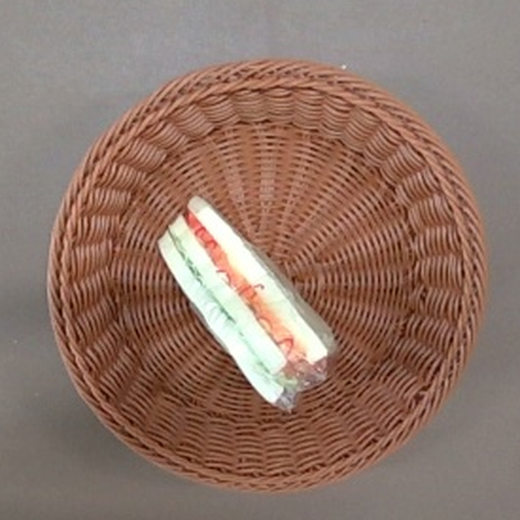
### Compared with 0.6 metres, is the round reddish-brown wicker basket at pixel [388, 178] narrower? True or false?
true

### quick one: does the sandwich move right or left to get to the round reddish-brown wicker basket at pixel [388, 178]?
right

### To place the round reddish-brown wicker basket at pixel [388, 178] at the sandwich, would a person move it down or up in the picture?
down

